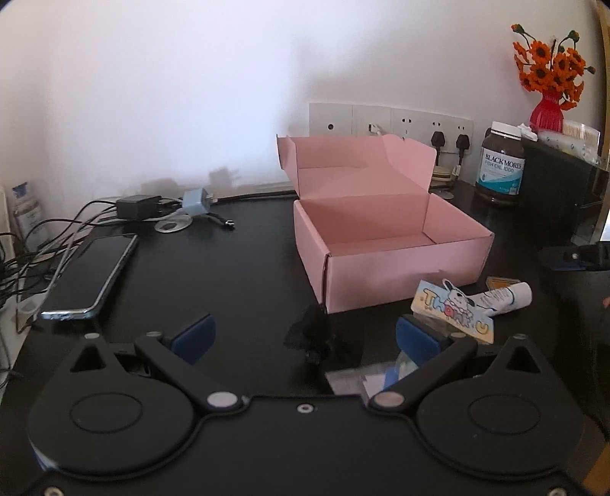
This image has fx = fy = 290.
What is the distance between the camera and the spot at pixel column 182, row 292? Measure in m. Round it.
0.25 m or so.
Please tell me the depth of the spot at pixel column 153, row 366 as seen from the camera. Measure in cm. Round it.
Around 7 cm.
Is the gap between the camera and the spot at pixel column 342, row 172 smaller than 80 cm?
yes
